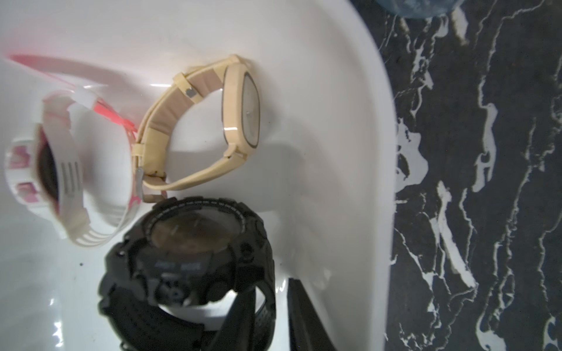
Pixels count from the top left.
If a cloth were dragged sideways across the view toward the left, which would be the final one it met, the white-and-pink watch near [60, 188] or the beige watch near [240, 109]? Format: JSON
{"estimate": "the white-and-pink watch"}
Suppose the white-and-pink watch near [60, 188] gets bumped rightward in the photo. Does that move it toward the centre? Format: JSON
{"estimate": "yes"}
